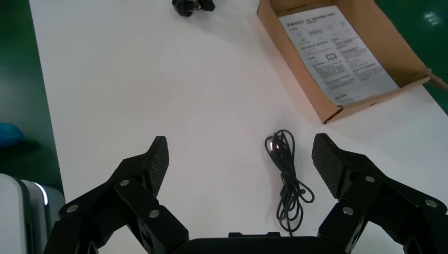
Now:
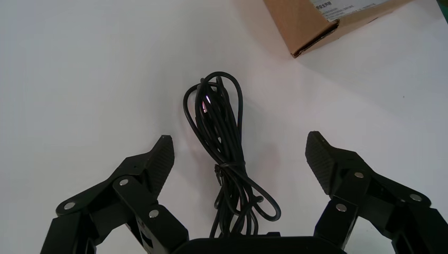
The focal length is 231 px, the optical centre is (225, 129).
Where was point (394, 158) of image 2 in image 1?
hidden
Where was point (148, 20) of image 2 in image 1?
[249, 105]
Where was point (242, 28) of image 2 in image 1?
[294, 109]
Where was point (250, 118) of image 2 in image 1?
[298, 154]
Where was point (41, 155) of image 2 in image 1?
[204, 160]
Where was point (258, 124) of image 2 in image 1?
[303, 158]
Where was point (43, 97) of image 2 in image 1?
[206, 136]
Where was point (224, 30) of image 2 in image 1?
[285, 110]
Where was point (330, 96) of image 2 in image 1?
[348, 146]
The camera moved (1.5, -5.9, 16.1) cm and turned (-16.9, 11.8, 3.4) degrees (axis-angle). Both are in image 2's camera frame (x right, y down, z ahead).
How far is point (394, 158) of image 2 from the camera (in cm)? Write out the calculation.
In image 1: hidden, so can't triangulate
Depth by eye: about 22.4 cm
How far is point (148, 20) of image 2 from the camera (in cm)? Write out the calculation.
In image 1: (249, 105)
Lens distortion: small
Without the rotation = (249, 105) rotated by (16.9, -11.8, -3.4) degrees = (197, 31)
Shift in x = 197 - 148 = 49 px
Pixels from centre = 197 - 225 = -28 px
Depth = (focal length * move right - pixels from centre * move ahead) / shift = (231 * 1.5 - (-28) * 16.1) / 49 = (346.5 - (-450.8)) / 49 = 797.3 / 49 = 16.3 cm
